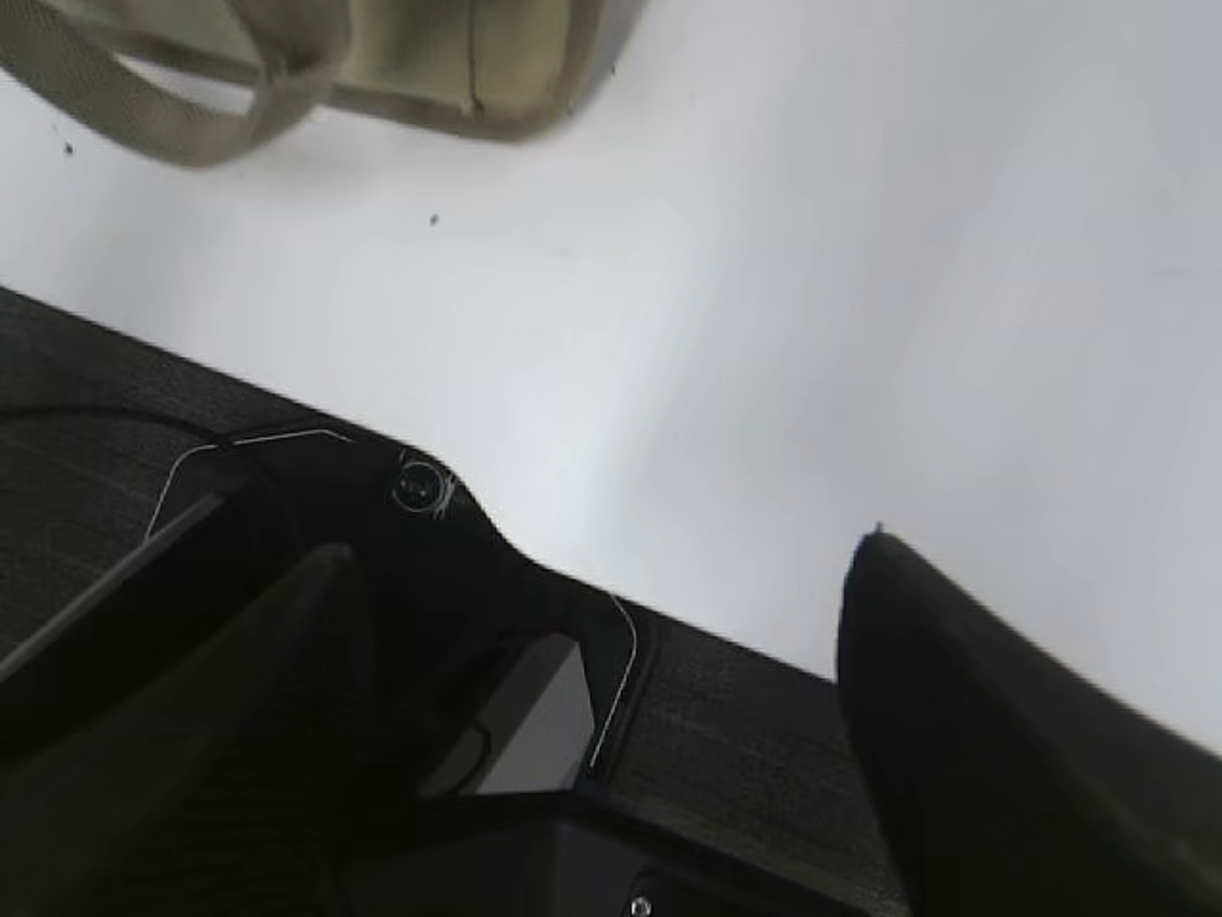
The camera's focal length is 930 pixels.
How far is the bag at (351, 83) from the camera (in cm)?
30.5
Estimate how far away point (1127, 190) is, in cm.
33.2
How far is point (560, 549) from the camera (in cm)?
35.5
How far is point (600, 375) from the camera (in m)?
0.354
